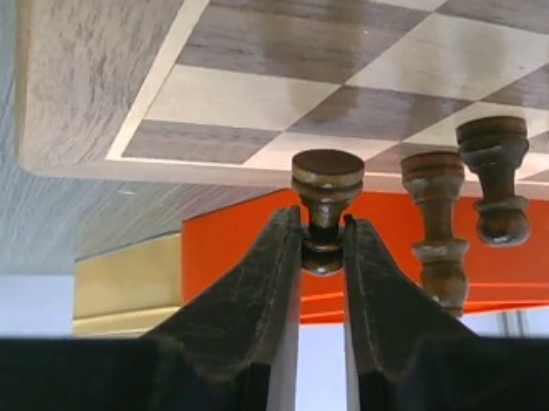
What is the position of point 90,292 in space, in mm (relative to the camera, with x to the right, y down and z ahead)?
(-136, 63, 507)

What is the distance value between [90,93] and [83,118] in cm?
1.5

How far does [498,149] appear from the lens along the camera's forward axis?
5.41 inches

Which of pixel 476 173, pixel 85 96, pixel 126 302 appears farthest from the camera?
pixel 126 302

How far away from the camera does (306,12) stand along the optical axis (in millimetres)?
89

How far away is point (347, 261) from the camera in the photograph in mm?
106

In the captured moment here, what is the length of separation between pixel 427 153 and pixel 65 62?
0.314 feet

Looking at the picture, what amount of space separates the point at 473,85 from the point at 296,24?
0.044 metres

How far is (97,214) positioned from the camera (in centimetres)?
35.9

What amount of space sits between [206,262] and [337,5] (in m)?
0.277

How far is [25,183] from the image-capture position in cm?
28.6

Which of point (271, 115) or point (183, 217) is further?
point (183, 217)

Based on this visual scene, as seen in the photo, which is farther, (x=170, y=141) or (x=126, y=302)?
(x=126, y=302)

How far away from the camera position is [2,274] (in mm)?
613

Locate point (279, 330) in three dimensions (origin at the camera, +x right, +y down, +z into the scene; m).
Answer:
(0.001, 0.015, 0.081)

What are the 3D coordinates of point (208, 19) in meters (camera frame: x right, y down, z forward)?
(-0.009, -0.026, 0.091)

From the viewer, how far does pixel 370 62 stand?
0.352 feet

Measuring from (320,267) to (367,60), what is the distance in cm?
5.2

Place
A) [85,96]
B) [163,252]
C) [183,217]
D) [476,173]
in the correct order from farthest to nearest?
[163,252]
[183,217]
[476,173]
[85,96]

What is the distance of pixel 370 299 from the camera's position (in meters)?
0.089

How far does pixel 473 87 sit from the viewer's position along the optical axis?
119 millimetres

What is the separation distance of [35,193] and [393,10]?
25.0cm

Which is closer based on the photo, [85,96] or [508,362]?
[508,362]
